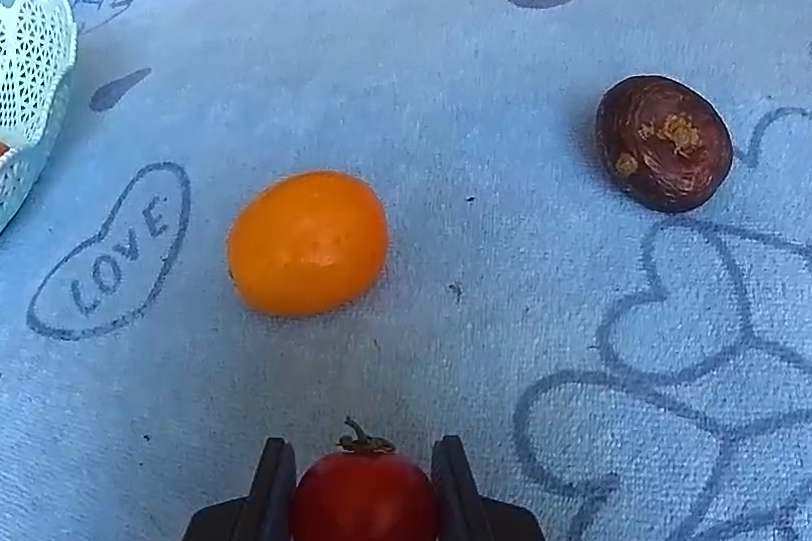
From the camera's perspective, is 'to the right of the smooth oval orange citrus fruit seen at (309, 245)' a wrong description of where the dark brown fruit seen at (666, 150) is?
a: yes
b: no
b

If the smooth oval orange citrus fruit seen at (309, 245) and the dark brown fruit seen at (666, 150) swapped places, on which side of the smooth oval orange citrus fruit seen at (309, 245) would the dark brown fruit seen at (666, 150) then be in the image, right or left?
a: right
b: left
b

